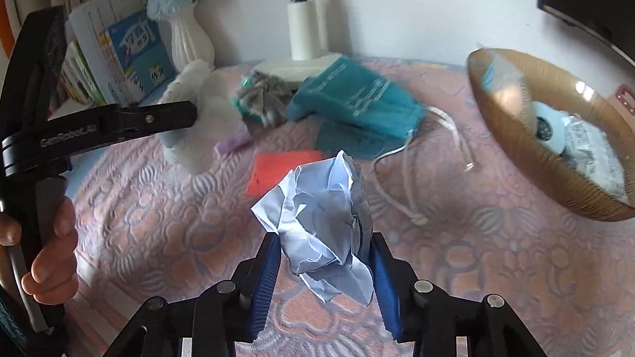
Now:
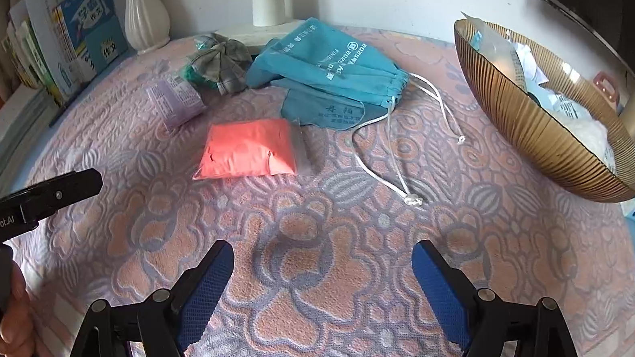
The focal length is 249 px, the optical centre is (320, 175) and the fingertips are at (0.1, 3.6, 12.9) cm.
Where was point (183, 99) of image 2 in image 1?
[231, 128]
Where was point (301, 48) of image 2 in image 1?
[333, 87]
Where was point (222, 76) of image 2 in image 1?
[265, 110]
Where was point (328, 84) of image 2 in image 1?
[355, 120]
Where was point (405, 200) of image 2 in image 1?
[413, 219]
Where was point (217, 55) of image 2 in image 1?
[261, 91]
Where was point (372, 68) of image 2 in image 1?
[394, 104]
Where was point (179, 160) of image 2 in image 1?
[229, 182]
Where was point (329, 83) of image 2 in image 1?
[356, 119]
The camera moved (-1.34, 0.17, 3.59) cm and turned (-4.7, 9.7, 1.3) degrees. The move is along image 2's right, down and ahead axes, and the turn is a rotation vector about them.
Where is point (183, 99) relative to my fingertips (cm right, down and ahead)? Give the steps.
Match in image 1: (231, 128)
Lens distortion: too large to triangulate
Estimated depth ≈ 18.7 cm
Right of the camera ≈ -12.0 cm
Down from the camera ≈ -6.6 cm
From the fingertips = (right, down, depth) - fingertips = (-12.0, -6.6, 18.7) - (0.1, 3.6, 12.9) = (-12.1, -10.2, 5.8) cm
Between the fingers? no
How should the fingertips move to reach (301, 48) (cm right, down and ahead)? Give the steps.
Match in image 1: (333, 87)
Lens distortion: too large to triangulate
Estimated depth ≈ 20.7 cm
Right of the camera ≈ -1.7 cm
Down from the camera ≈ -11.6 cm
From the fingertips = (right, down, depth) - fingertips = (-1.7, -11.6, 20.7) - (0.1, 3.6, 12.9) = (-1.8, -15.2, 7.8) cm
Between the fingers? no
